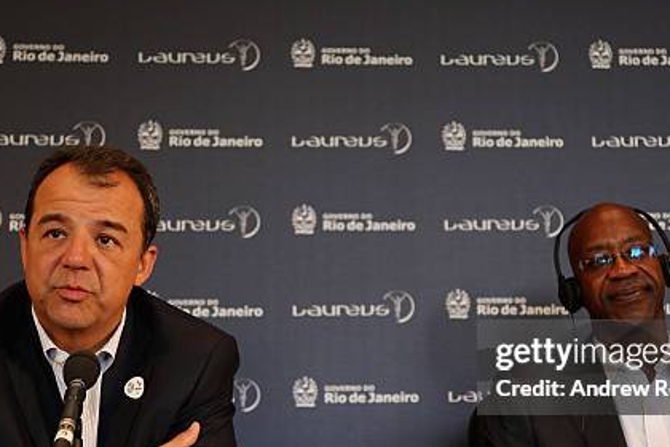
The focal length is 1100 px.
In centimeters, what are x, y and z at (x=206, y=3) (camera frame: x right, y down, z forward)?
(-51, -88, 444)

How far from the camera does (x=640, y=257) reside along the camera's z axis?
330 cm

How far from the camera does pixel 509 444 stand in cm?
303

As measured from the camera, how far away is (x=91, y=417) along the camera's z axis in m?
2.80

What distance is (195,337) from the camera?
9.73 feet

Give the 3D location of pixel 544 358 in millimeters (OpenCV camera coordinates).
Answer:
(451, 290, 2332)

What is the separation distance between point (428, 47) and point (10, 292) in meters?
2.12

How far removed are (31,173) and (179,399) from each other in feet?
5.75

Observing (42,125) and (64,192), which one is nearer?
(64,192)

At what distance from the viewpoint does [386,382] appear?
418 centimetres

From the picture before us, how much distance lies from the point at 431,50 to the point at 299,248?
97 cm

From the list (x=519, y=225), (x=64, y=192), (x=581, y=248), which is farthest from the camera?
(x=519, y=225)

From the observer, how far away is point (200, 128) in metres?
4.33

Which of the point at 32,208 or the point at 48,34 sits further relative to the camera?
the point at 48,34

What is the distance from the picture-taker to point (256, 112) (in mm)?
4353

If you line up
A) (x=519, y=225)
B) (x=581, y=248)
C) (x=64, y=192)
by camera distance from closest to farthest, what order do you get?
(x=64, y=192), (x=581, y=248), (x=519, y=225)

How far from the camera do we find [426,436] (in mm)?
4140

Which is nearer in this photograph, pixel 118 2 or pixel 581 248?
pixel 581 248

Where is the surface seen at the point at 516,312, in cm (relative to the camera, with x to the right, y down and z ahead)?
(70, 34, 420)

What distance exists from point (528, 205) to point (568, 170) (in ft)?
0.72

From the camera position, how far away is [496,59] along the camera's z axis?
4.42 m

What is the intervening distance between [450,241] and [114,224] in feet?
5.77

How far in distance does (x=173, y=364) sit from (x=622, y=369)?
116 cm
